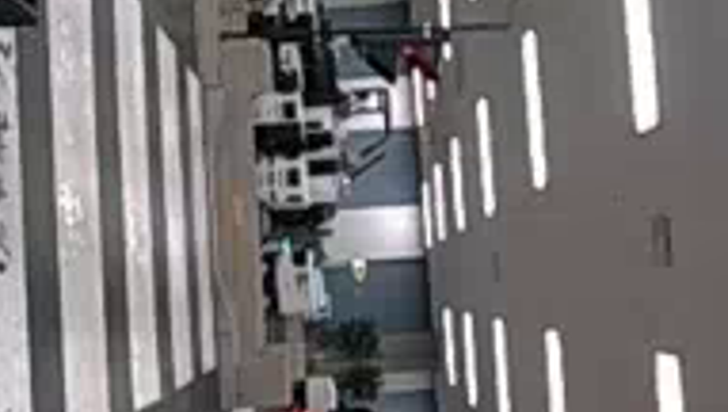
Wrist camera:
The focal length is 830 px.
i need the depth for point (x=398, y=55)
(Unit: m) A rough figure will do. 6.8
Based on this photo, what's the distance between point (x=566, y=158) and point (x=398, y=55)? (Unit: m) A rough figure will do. 1.7
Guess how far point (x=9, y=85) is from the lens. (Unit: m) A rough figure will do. 2.8
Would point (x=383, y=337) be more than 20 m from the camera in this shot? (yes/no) No.
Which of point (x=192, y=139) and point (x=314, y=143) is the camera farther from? point (x=314, y=143)
